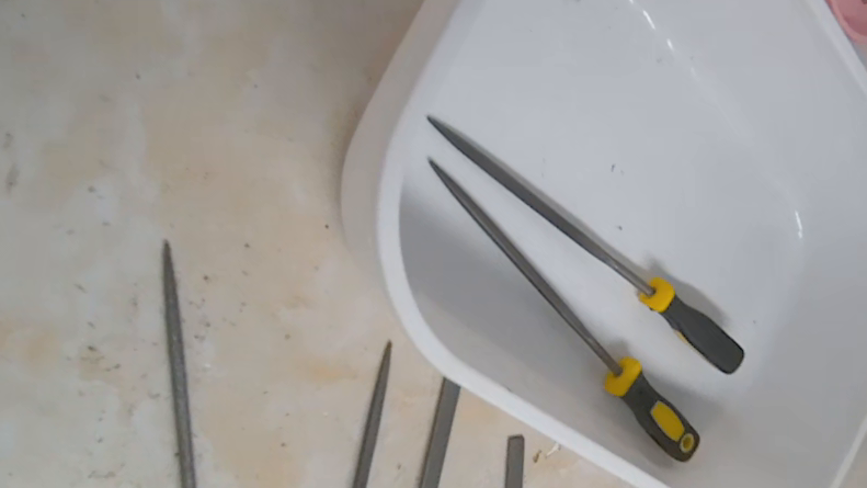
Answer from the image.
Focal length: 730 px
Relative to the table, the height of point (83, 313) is 0 mm.
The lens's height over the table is 230 mm.
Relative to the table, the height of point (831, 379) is 48 mm.
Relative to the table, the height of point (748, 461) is 33 mm.
